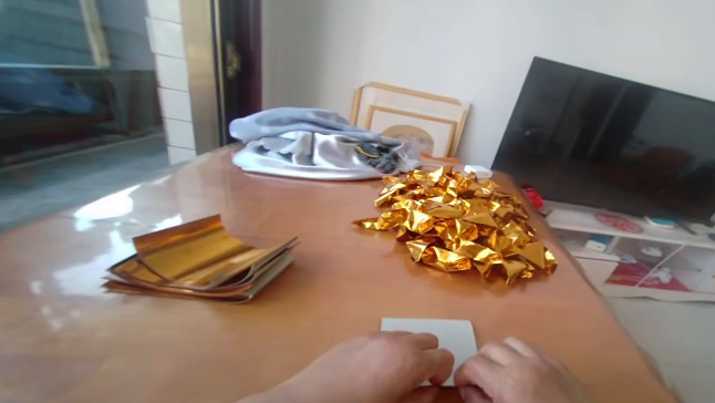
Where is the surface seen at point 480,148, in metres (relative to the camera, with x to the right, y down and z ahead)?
(0.536, -0.317, 1.498)

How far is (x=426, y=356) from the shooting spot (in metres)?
0.271

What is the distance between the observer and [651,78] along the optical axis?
123.5 cm

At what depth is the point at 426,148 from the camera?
1613 millimetres

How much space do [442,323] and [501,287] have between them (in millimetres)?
156

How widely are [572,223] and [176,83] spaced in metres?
1.661

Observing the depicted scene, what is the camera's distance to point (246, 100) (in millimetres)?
1485

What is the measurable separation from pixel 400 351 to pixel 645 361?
32.8 cm

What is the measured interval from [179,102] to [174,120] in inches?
4.06

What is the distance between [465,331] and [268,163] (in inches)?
27.40

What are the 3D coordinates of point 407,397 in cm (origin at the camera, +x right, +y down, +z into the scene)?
(3.6, 19.5, 25.9)

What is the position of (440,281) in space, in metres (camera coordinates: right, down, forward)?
(0.121, 0.158, 0.512)

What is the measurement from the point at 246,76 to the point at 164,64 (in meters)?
0.269

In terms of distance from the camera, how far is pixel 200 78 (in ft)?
4.767

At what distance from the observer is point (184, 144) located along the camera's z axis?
1659 mm

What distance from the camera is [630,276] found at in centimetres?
162.2

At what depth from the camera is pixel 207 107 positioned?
1502 millimetres

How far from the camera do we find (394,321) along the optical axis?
40.7cm
